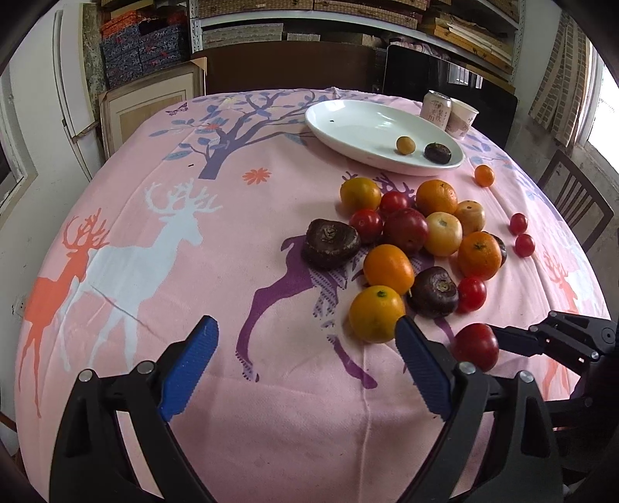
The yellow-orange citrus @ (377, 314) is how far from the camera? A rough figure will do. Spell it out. one hundred thirty-two millimetres
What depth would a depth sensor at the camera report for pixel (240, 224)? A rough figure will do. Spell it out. two hundred thirteen millimetres
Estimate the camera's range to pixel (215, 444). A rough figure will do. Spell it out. one hundred one millimetres
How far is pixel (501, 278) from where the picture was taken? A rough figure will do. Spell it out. one hundred eighty-nine millimetres
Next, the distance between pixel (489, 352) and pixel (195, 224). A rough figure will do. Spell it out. two hundred sixty-four millimetres
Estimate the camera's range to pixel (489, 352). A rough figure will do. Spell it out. one hundred fourteen millimetres
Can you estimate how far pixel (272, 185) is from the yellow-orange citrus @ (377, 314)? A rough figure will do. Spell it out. one hundred seventy-nine millimetres
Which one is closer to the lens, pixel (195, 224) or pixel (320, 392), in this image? pixel (320, 392)
